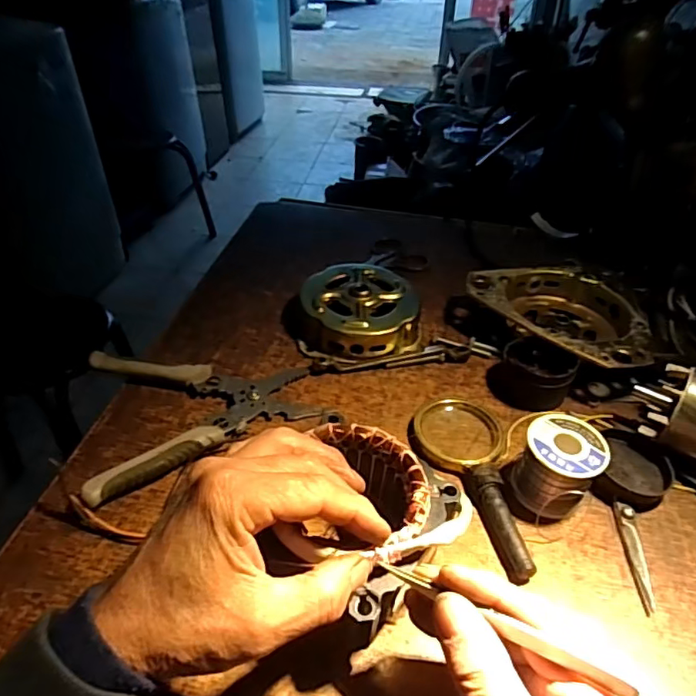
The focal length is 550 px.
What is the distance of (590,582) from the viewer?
34.6 centimetres

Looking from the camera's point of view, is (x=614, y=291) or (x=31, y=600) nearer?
(x=31, y=600)

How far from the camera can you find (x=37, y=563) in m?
0.34

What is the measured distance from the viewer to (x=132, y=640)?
0.23 m

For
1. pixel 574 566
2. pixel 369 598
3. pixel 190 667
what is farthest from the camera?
pixel 574 566

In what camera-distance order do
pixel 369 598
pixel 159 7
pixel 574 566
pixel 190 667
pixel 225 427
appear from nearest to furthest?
1. pixel 190 667
2. pixel 369 598
3. pixel 574 566
4. pixel 225 427
5. pixel 159 7

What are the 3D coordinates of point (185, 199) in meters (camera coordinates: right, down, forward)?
(-0.759, -0.694, 2.574)

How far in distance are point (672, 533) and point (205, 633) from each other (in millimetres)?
315

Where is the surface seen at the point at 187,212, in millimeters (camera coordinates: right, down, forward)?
(-735, -622, 2529)

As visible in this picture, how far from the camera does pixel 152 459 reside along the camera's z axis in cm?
37.7

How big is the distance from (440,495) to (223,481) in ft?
0.46

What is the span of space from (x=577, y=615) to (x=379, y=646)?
0.12 m

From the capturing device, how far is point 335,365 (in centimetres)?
47.3

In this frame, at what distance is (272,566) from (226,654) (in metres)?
0.05

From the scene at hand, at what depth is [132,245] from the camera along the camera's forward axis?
2.36 m

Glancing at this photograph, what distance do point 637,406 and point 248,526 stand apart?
36.0cm

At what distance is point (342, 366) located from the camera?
1.562 feet

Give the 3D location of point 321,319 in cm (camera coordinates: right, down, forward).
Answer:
(-2.3, -2.4, 48.1)

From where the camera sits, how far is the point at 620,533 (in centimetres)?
36.9

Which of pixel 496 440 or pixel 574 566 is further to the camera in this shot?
pixel 496 440

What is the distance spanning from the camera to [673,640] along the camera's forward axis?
32.2cm

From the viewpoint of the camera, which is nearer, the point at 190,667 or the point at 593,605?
the point at 190,667

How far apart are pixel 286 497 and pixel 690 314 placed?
50.1 cm
